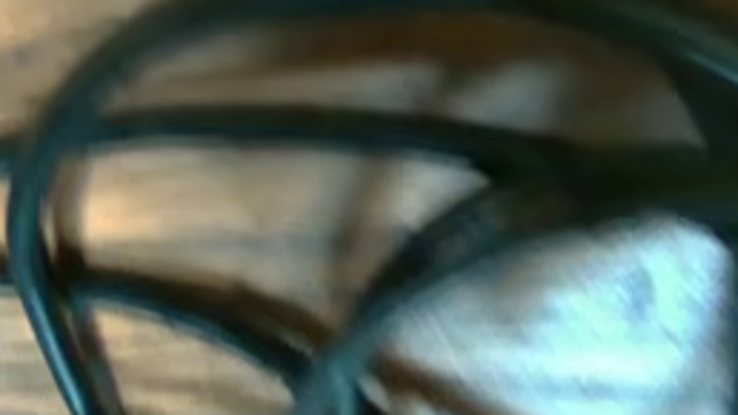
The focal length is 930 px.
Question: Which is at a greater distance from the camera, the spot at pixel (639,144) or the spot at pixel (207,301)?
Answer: the spot at pixel (207,301)

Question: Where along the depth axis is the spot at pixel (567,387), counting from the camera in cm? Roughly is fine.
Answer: 11 cm

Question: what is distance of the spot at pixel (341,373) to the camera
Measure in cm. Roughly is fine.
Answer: 11 cm

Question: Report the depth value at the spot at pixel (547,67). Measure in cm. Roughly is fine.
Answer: 9 cm

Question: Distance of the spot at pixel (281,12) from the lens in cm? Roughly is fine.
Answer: 9 cm

